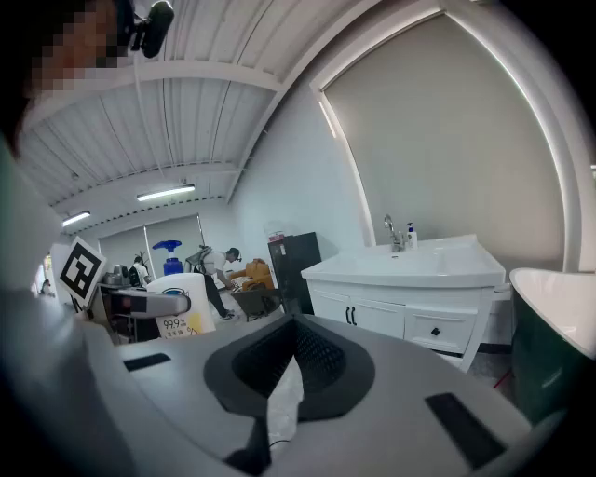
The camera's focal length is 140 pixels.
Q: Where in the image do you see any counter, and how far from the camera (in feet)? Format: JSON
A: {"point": [419, 265], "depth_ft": 1.7}
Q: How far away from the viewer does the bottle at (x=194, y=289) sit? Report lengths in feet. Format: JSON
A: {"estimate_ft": 0.5}
